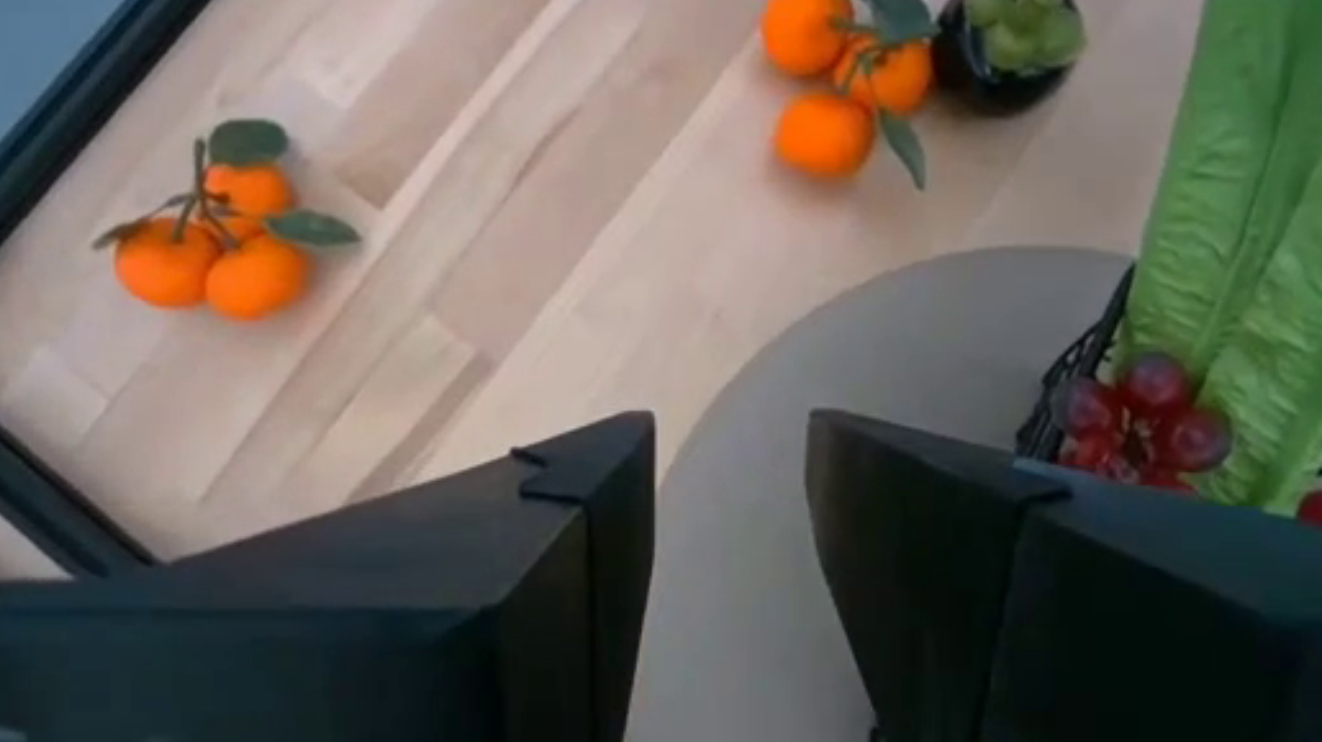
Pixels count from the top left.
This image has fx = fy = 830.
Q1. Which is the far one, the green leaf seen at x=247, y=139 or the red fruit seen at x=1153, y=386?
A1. green leaf

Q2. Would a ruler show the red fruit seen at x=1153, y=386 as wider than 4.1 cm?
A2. no

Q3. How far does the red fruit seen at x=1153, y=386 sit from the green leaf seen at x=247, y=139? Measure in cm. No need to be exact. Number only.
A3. 38

